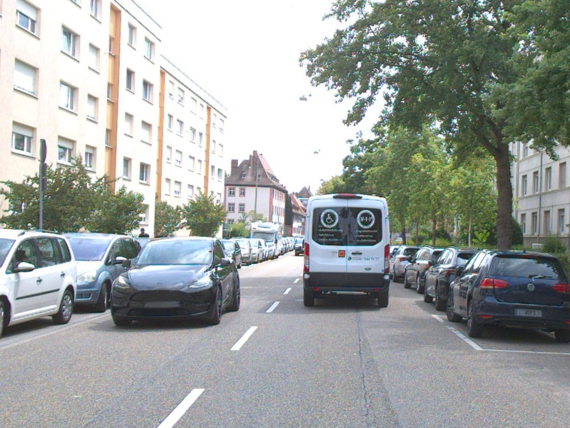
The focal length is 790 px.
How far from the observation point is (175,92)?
73.8 meters

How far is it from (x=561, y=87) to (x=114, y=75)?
38373mm

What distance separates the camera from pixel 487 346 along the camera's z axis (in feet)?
38.6

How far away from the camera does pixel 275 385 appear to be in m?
8.49

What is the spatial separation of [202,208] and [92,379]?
63159mm

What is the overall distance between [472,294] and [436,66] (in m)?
20.9

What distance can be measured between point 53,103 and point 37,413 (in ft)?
118

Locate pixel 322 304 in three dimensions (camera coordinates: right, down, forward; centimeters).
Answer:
(90, 206, 1869)

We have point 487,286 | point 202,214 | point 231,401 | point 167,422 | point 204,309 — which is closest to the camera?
point 167,422

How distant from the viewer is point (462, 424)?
669cm

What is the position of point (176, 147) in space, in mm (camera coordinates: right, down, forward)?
(-10051, -5846, 74399)

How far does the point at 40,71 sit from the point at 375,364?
1324 inches

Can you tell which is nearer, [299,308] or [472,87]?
[299,308]

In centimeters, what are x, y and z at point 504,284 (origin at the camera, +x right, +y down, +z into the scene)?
(356, 108, 1247)

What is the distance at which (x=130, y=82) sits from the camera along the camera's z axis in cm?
5386

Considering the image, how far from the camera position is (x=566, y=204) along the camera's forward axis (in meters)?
51.3

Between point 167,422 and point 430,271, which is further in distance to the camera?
point 430,271

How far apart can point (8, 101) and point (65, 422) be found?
32029 millimetres

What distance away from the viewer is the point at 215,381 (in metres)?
8.79

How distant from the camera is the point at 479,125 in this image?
33.1 m

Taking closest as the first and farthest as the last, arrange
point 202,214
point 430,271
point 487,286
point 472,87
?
1. point 487,286
2. point 430,271
3. point 472,87
4. point 202,214

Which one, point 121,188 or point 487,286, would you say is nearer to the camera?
point 487,286

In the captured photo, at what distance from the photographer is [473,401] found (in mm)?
7672
